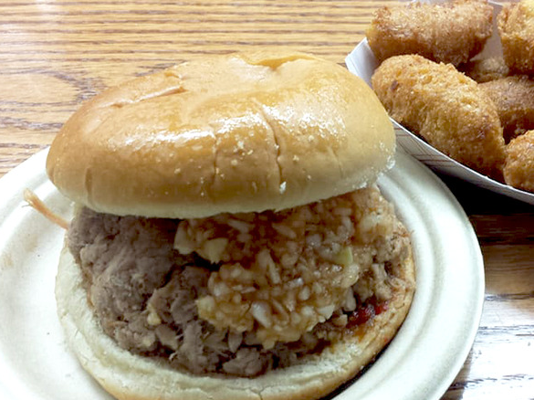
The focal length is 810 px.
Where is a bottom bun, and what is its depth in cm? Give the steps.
Position in the image: (217, 390)
Endpoints: (78, 357), (368, 363)
Size in pixels = sqrt((368 - 78)^2 + (363 - 357)^2) = 290 px
Real size ≈ 8.8 cm
Depth = focal length * real size / size in pixels = 810 * 8.8 / 290 = 24.6 cm
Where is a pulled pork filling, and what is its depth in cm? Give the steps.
Position in the image: (240, 280)
Endpoints: (89, 294), (410, 256)
Size in pixels = sqrt((410 - 89)^2 + (294 - 256)^2) = 323 px
Real size ≈ 9.9 cm
Depth = focal length * real size / size in pixels = 810 * 9.9 / 323 = 24.8 cm
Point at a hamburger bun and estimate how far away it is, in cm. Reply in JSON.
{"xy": [211, 175], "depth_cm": 22.6}
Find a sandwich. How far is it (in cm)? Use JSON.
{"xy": [230, 236], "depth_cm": 24.5}
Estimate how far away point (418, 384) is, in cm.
23.6
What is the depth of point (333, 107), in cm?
24.5
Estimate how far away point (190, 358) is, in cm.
24.5
